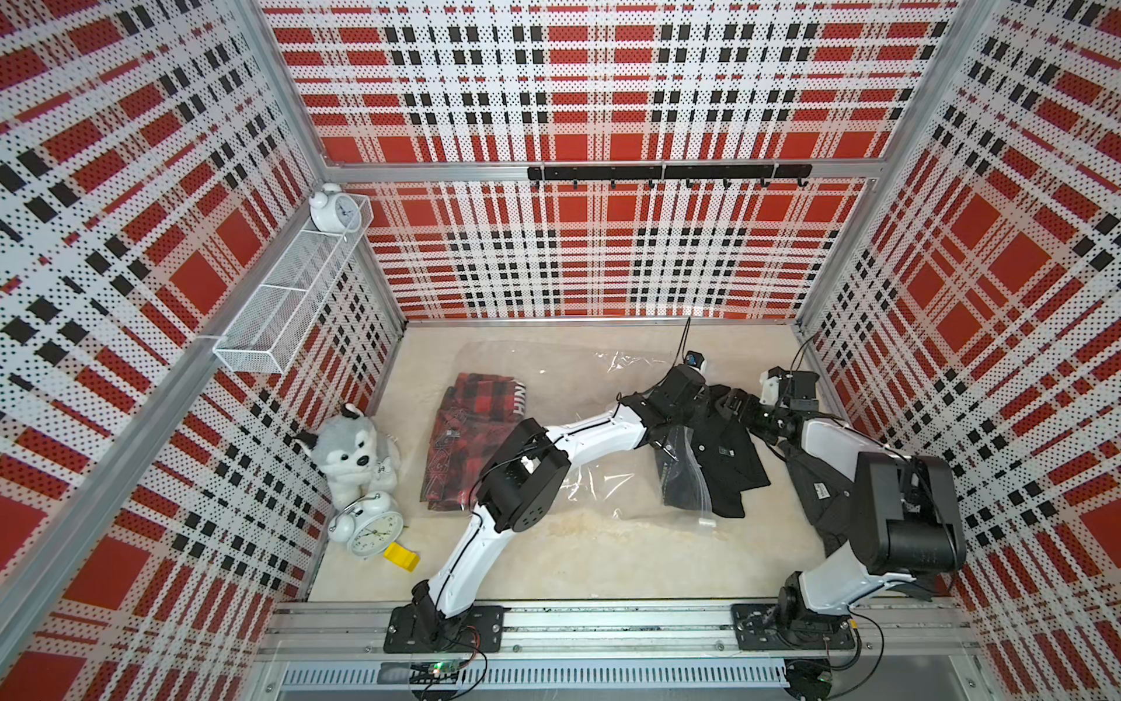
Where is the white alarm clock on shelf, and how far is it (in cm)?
(332, 210), 81.3 cm
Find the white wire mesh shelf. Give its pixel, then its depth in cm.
(265, 336), 69.4 cm
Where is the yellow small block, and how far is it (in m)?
(399, 555), 0.815 m
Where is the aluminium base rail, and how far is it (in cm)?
(549, 648), 74.2 cm
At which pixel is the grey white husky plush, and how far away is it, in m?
(357, 460), 0.782 m
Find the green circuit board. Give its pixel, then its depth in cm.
(449, 668), 70.0 cm
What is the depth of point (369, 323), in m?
1.133
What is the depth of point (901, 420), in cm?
90.5
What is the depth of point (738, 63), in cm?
78.2
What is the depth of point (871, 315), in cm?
100.0
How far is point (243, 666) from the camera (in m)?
0.703
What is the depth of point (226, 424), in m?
0.675
